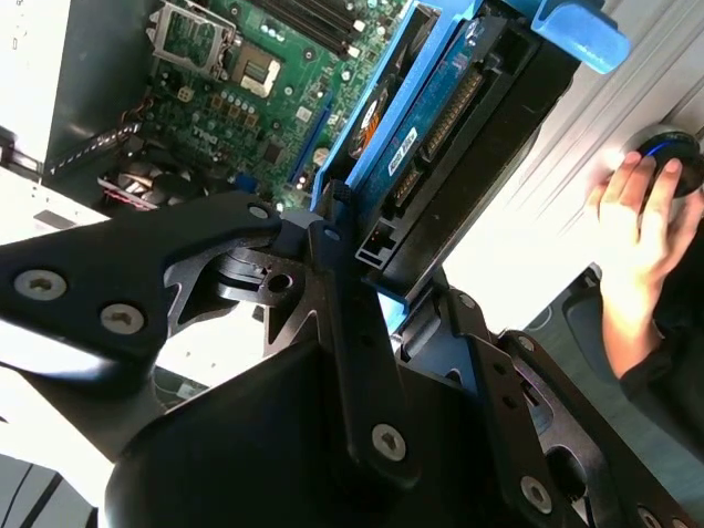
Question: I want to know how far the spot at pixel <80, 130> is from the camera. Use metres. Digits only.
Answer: 0.352

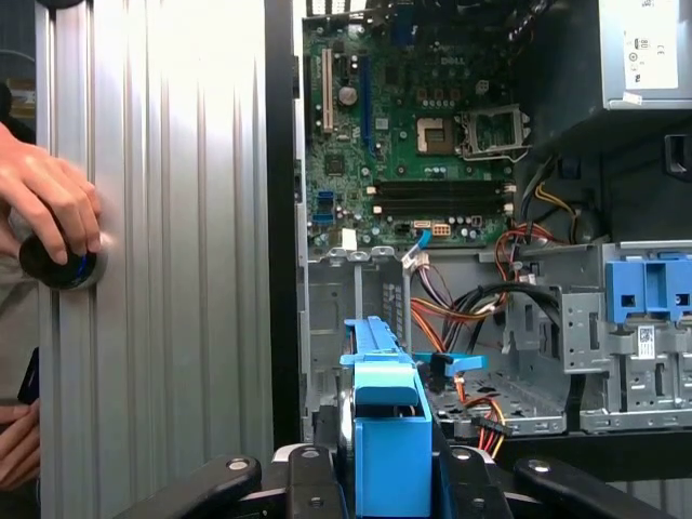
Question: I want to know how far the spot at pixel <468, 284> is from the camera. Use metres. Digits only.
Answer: 0.478

